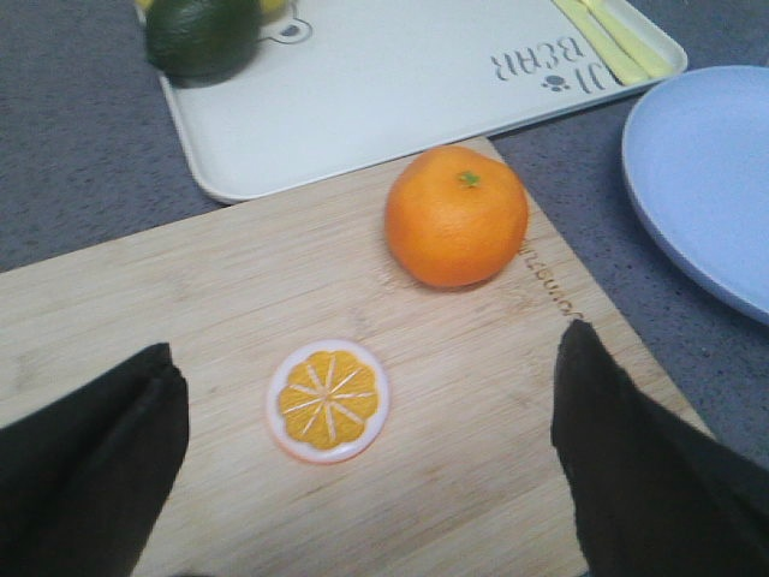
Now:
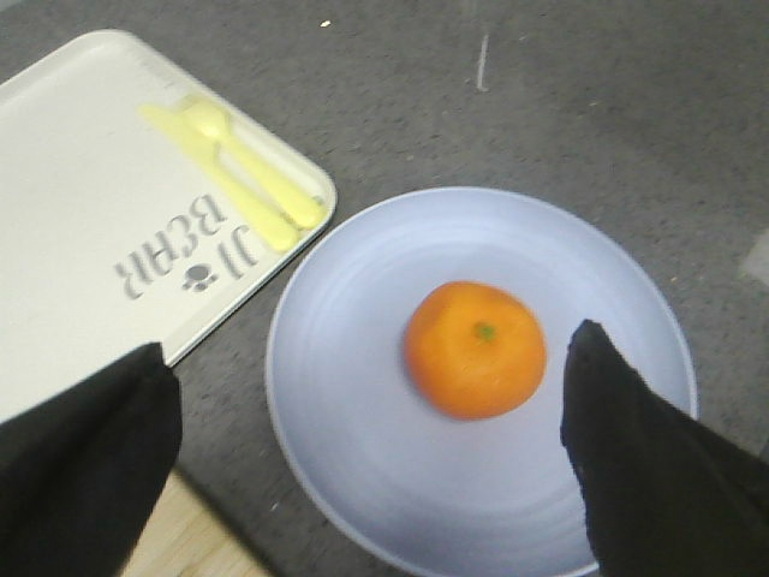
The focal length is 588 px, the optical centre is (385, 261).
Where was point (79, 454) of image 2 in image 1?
on the gripper
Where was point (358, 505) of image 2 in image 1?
[673, 258]
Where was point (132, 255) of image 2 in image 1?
[505, 55]
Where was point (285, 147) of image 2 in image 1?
[648, 23]
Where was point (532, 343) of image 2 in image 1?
out of view
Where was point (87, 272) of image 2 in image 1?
[468, 54]
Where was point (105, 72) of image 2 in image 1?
out of view
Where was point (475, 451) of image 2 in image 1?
out of view
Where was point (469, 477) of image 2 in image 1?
out of view
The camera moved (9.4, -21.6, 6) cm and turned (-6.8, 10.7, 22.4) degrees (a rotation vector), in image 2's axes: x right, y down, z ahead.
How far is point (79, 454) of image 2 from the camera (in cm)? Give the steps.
In image 1: it moves with the camera, so can't triangulate
Depth ≈ 7.5 cm
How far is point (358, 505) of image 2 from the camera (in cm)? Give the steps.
In image 1: (673, 258)
Lens distortion: small
Without the rotation = (673, 258) rotated by (6.8, -10.7, -22.4) degrees = (519, 108)
Parallax in y = 108 − 505 = -397 px
Pixels from centre = 108 − 261 = -153 px
Depth = (focal length × move down − pixels from centre × move ahead) / parallax = (588 × (-21.6) − (-153) × 6) / (-397) = (-12700.8 − (-918)) / (-397) = -11782.8 / (-397) = 29.7 cm
